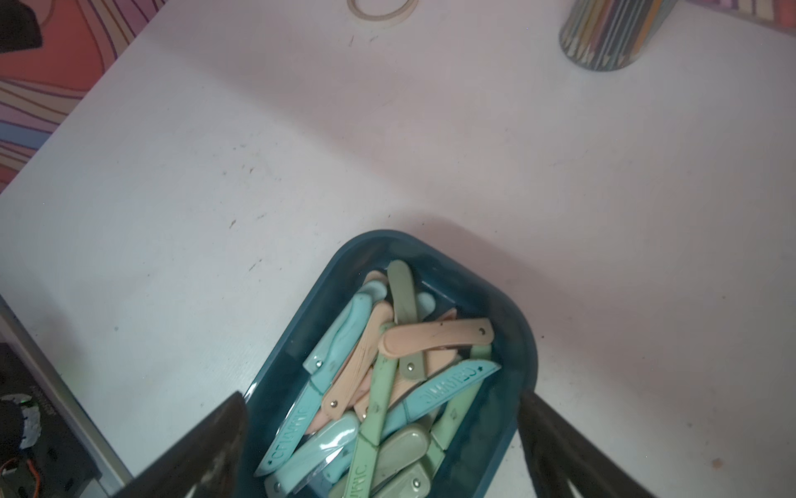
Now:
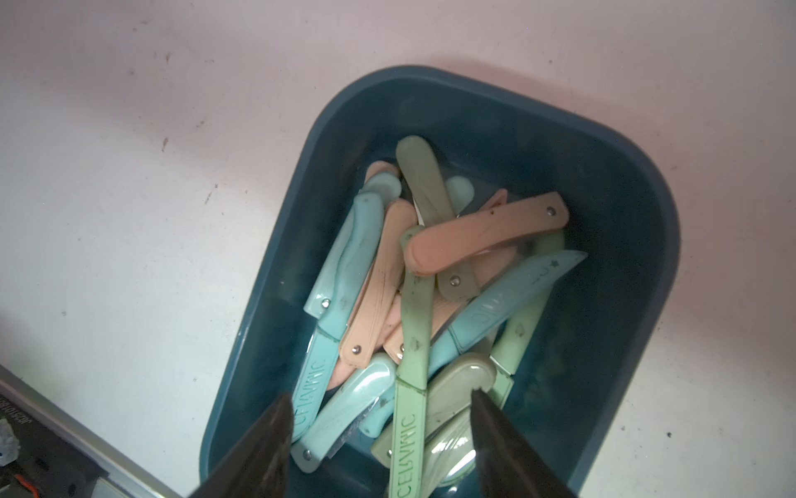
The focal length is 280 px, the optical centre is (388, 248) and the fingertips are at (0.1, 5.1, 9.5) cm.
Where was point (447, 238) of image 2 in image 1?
[408, 336]
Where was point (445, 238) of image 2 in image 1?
[407, 336]
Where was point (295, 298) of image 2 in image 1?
[298, 355]
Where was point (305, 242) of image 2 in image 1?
[313, 316]
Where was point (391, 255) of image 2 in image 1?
[371, 338]
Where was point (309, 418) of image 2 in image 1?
[286, 455]
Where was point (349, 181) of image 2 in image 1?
[353, 279]
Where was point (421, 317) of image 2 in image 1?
[384, 388]
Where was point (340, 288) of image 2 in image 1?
[331, 355]
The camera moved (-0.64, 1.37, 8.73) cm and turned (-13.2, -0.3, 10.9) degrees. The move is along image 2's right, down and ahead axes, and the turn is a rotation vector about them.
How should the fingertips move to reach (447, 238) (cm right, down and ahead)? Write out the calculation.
Match in image 1: (408, 336)
Lens distortion: small, but non-square pixels can throw off triangulation
Depth ≈ 16.6 cm
Right of the camera = (x - centre x) * depth / focal length = (447 - 388) * 16.6 / 280 = 3.5 cm
Down from the camera = (y - centre y) * depth / focal length = (238 - 248) * 16.6 / 280 = -0.6 cm
Offset = (right, down, depth) - fingertips = (3.5, -0.6, 16.6) - (0.1, 5.1, 9.5) = (3.4, -5.7, 7.1) cm
Between the fingers? no
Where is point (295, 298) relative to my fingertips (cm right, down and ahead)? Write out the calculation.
Match in image 1: (298, 355)
Lens distortion: small, but non-square pixels can throw off triangulation
Depth ≈ 18.4 cm
Right of the camera ≈ -6.1 cm
Down from the camera ≈ 3.1 cm
Offset = (right, down, depth) - fingertips = (-6.1, 3.1, 18.4) - (0.1, 5.1, 9.5) = (-6.2, -2.0, 8.9) cm
Between the fingers? no
